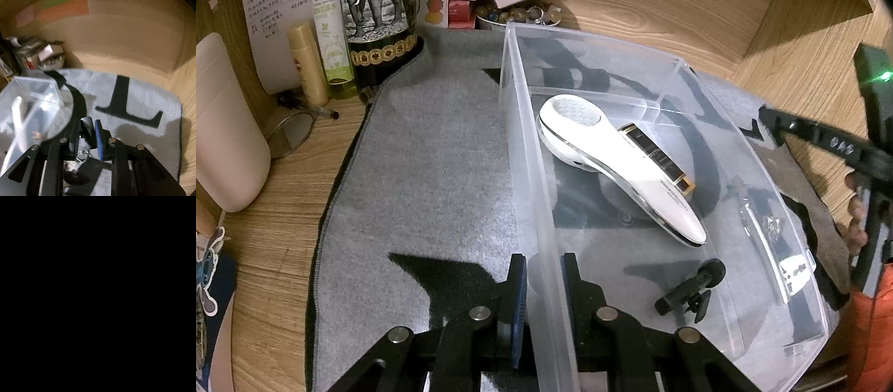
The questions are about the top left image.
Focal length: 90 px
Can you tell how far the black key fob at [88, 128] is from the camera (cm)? 10.9 cm
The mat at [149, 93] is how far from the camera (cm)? 23.8 cm
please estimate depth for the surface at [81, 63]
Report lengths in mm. 353 mm
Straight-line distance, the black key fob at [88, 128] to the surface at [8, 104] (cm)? 24.9 cm
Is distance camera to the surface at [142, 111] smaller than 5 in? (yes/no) no
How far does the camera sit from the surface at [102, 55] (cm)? 30.9 cm
